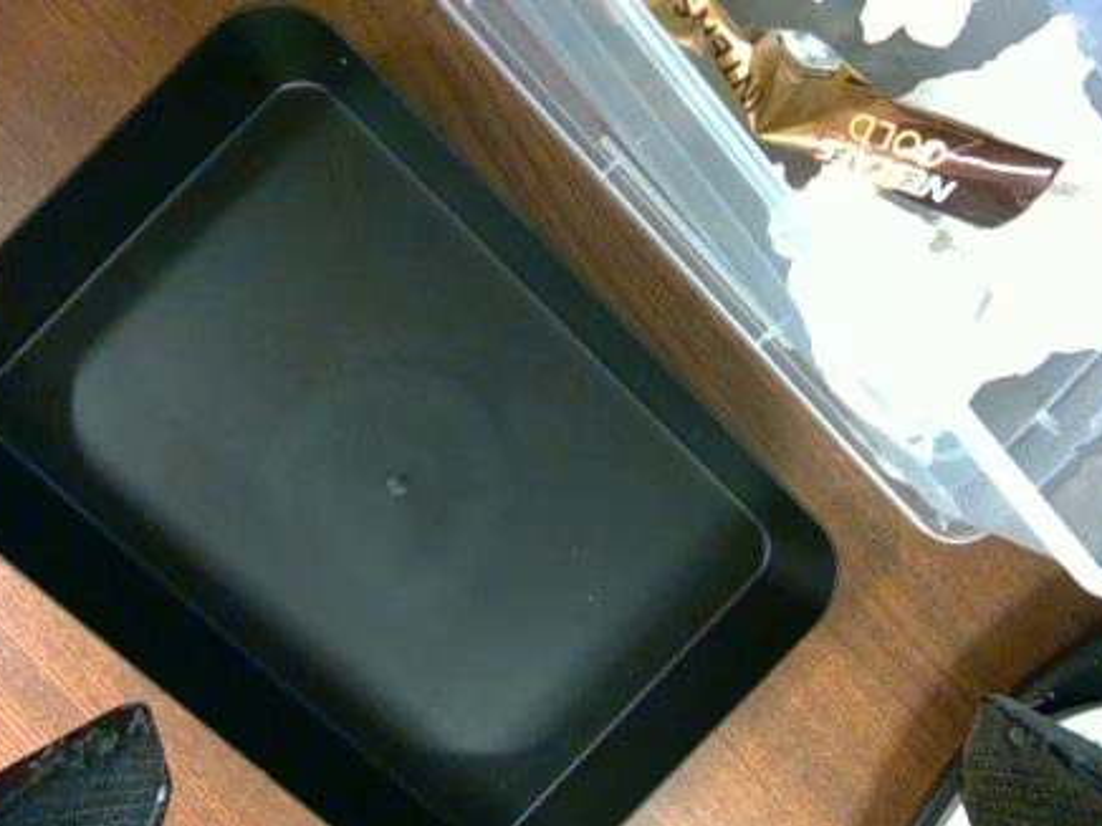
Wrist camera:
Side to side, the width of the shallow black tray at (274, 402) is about 193 mm.
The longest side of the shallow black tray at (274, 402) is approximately 276 mm.
